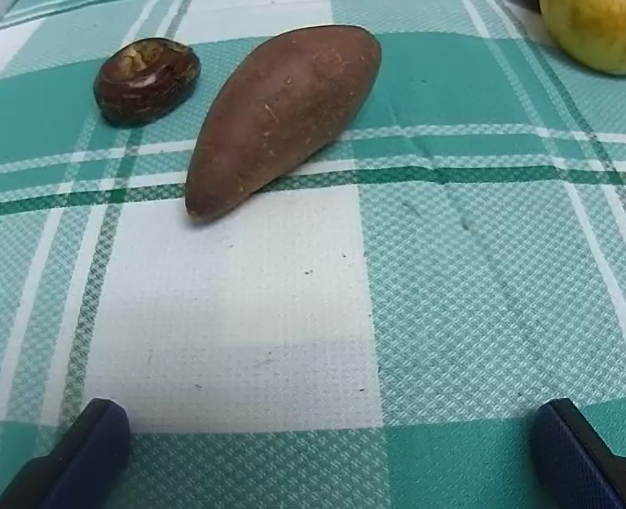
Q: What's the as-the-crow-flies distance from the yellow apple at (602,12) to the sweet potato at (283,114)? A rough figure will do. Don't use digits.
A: fifteen centimetres
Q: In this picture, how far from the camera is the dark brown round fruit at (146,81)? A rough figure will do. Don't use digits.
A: seventeen centimetres
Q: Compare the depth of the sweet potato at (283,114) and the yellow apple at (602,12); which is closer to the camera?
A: the sweet potato
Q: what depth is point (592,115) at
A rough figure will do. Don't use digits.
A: eighteen centimetres
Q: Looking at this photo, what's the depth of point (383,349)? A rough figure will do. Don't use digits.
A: twelve centimetres
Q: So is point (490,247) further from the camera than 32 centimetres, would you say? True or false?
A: false
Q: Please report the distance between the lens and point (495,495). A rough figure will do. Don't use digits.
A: ten centimetres
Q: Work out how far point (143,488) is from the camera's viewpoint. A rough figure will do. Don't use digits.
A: ten centimetres
